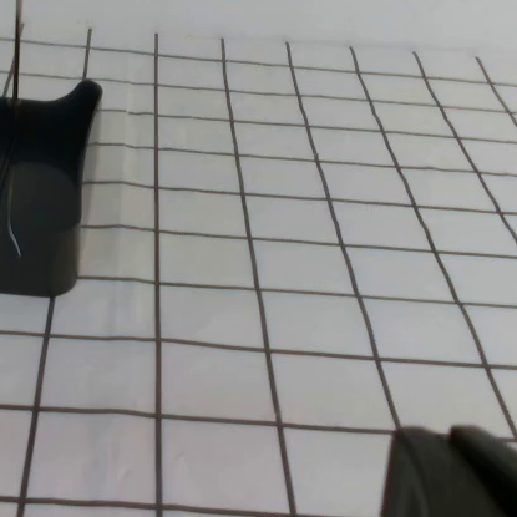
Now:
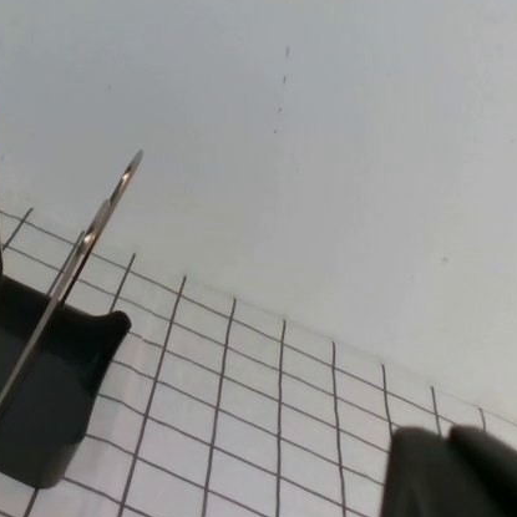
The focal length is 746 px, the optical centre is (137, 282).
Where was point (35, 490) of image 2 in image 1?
[51, 299]
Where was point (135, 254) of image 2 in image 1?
[91, 29]
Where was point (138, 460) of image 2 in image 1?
[161, 233]
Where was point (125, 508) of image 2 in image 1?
[161, 286]
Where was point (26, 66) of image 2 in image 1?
out of view
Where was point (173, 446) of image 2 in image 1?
[198, 207]
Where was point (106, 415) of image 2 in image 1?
[109, 200]
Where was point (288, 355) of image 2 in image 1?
[302, 77]
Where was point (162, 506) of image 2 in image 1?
[204, 270]
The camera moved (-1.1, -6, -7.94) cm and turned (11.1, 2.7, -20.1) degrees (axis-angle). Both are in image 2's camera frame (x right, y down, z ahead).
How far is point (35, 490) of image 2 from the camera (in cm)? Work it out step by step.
In image 1: (51, 299)
Lens distortion: small
Without the rotation = (51, 299) rotated by (-11.1, -2.7, 20.1) degrees = (-12, 406)
Shift in y = 406 − 490 = -84 px
Pixels from centre = 406 − 282 = 124 px
Depth = (focal length × move down − pixels from centre × move ahead) / shift = (746 × (-6) − 124 × (-7.94)) / (-84) = (-4476 − (-984.56)) / (-84) = -3491.44 / (-84) = 41.6 cm
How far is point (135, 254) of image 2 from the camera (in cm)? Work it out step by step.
In image 1: (91, 29)
Lens distortion: small
Without the rotation = (91, 29) rotated by (-11.1, -2.7, 20.1) degrees = (121, 173)
Shift in y = 173 − 254 = -81 px
Pixels from centre = 173 − 282 = -109 px
Depth = (focal length × move down − pixels from centre × move ahead) / shift = (746 × (-6) − (-109) × (-7.94)) / (-81) = (-4476 − 865.46) / (-81) = -5341.46 / (-81) = 65.9 cm
